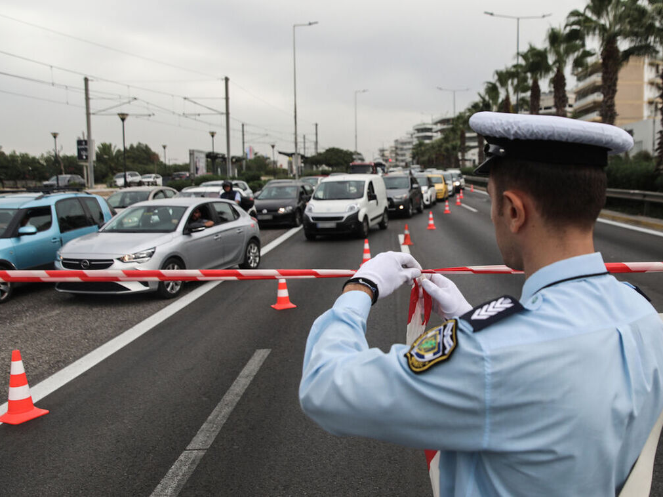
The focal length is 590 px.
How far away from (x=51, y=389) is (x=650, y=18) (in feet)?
72.7

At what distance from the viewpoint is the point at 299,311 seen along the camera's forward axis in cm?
812

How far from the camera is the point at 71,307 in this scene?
8.89 metres

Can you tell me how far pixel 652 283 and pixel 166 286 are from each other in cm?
765

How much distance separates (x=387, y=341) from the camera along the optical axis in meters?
6.33

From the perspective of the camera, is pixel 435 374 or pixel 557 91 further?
pixel 557 91

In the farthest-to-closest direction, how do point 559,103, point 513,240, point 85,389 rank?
point 559,103
point 85,389
point 513,240

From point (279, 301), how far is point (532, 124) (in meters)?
7.32

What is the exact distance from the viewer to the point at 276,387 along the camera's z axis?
16.9 ft

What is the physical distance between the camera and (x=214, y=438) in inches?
164

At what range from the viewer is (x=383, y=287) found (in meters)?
1.61

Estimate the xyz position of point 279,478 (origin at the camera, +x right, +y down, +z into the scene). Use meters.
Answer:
(-0.32, 1.40, 3.59)

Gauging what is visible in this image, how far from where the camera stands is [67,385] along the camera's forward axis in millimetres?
5446

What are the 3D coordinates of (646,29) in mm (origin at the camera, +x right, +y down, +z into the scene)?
(11048, -7684, 20082)

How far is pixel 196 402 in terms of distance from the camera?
4879 millimetres

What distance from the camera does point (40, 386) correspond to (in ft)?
17.9

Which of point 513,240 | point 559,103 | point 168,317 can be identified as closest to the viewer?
point 513,240

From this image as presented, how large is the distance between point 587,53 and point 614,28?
9687 millimetres

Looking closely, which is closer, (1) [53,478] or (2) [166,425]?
(1) [53,478]

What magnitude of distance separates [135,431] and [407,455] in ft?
6.57

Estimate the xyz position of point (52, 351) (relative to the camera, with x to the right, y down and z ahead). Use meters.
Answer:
(-3.09, 1.14, 6.64)

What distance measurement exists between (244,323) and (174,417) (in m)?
2.98

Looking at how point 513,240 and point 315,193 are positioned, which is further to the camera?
point 315,193
